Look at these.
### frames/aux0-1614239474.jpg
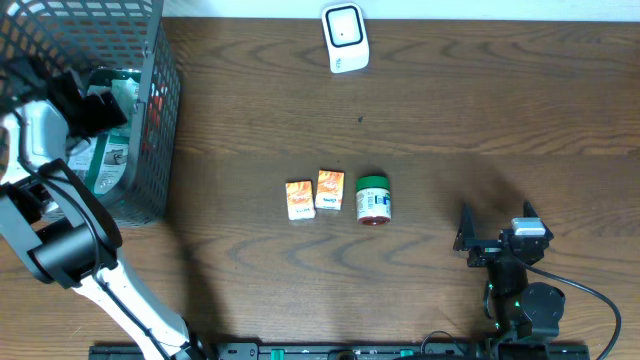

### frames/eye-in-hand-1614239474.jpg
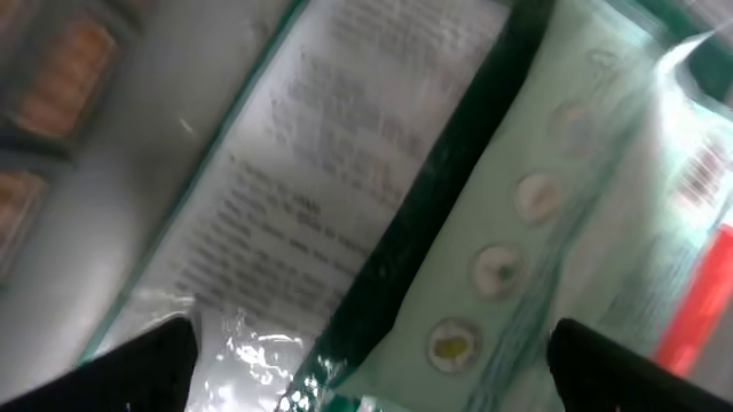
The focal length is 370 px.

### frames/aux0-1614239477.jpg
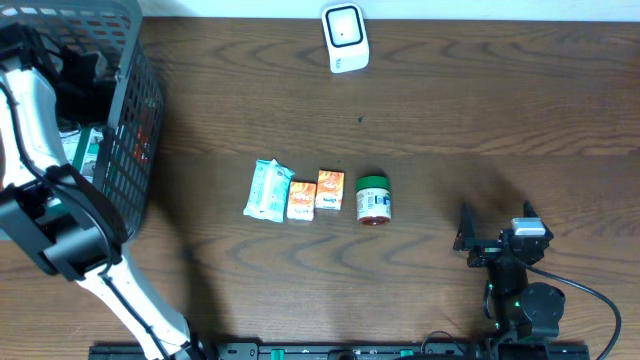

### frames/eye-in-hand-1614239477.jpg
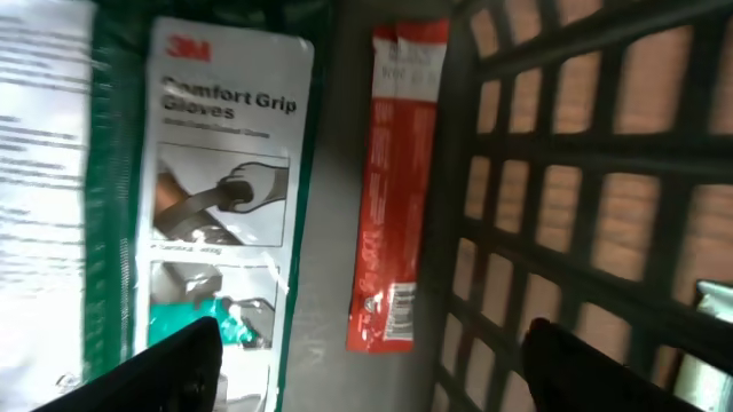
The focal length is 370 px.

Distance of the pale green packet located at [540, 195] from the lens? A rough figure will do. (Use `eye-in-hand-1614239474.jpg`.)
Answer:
103 mm
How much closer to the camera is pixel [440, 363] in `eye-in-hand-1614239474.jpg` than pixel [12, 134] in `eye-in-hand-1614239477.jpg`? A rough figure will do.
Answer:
40 mm
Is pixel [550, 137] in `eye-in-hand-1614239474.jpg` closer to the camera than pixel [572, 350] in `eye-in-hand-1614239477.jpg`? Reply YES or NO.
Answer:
NO
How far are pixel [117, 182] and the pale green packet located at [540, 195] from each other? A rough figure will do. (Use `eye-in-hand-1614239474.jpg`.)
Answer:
114 mm
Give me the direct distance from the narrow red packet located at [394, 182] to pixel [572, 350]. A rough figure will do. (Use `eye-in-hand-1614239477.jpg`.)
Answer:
110 mm
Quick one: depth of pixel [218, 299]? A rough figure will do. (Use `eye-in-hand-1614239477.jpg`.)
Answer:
164 mm
